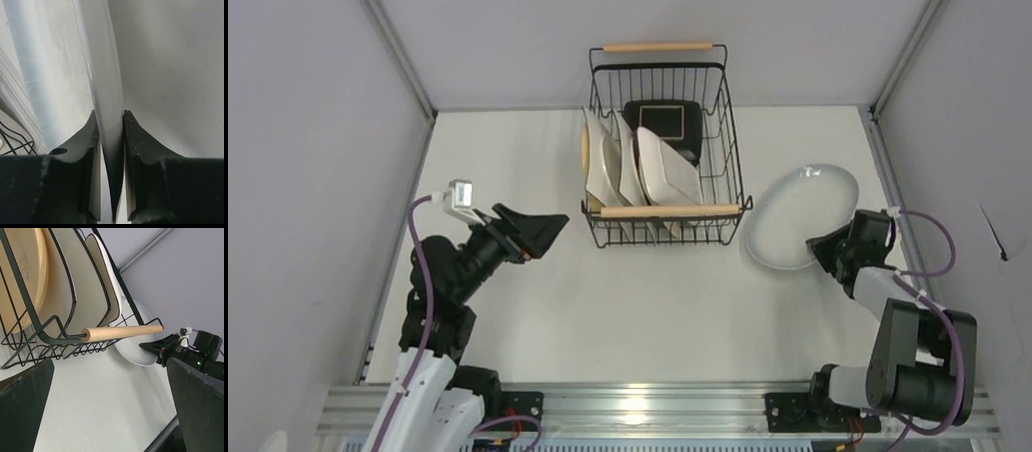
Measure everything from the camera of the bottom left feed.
1. Okay, pixel column 21, row 348 versus the tan round plate at column 34, row 265: which one's closer to the camera?
the tan round plate at column 34, row 265
2. Okay, pixel column 6, row 297 versus pixel column 178, row 252: which one's closer to the camera?
pixel column 6, row 297
3. Okay, the white round plate at column 132, row 353 versus pixel column 28, row 313: which one's closer to the camera?
pixel column 28, row 313
4. Let me check the distance from the white round plate at column 132, row 353 to the tan round plate at column 34, row 265. [m]
about 0.465 m
5. What's the depth to pixel column 11, row 366? [m]
about 0.358 m
6. Pixel column 28, row 313 is how far from pixel column 178, row 252? [m]
about 0.808 m
7. Measure how far pixel column 54, row 411 and pixel column 21, row 348 are from each other. [m]
about 0.154 m
